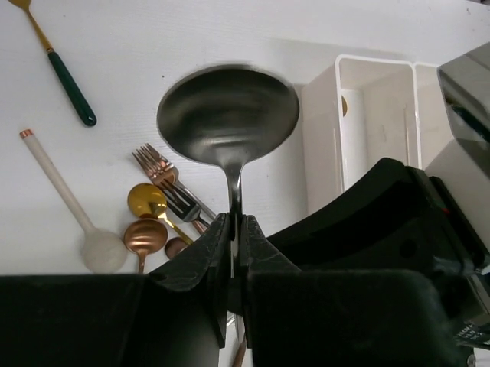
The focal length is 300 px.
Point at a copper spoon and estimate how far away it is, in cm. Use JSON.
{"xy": [145, 237], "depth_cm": 34.0}
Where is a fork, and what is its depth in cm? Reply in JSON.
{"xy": [181, 202], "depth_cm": 36.2}
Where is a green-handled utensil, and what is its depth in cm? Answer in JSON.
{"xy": [75, 95], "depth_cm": 32.1}
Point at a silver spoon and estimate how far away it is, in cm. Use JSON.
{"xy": [227, 115], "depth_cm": 11.6}
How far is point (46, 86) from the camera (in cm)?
31.7
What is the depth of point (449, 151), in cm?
13.6
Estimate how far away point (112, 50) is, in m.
0.34
